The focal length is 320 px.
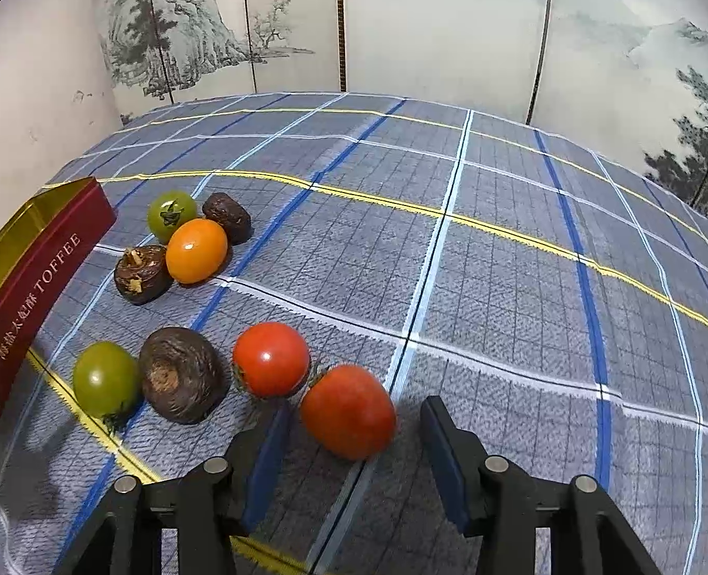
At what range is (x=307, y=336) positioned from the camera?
14.6 centimetres

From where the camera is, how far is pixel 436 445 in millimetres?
88

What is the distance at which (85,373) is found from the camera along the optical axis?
3.84 inches

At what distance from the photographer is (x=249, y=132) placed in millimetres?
353

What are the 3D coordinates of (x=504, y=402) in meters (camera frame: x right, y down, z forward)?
(0.066, 0.049, 0.121)

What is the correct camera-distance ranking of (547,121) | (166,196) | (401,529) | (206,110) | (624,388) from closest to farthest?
(401,529), (624,388), (166,196), (206,110), (547,121)

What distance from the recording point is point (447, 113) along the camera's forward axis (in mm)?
397

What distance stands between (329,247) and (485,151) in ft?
0.750

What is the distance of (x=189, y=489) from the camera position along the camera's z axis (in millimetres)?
58

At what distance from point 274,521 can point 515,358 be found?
128 millimetres

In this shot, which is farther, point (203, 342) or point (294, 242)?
point (294, 242)

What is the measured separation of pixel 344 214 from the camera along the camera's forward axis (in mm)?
215

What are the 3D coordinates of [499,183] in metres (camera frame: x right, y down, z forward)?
(0.128, -0.095, 0.253)

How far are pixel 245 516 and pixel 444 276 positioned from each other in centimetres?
15.0

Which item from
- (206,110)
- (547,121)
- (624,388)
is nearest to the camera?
(624,388)

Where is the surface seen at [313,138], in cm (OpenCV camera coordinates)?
(-4.3, -16.2, 31.7)

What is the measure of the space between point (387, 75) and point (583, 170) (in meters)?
0.598

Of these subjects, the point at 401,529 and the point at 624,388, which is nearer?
the point at 401,529

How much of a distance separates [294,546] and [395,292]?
12.8 centimetres

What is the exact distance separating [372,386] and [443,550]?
6.9 cm

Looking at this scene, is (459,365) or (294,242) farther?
(294,242)

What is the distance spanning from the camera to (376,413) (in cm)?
9.8

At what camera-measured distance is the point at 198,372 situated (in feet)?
0.363
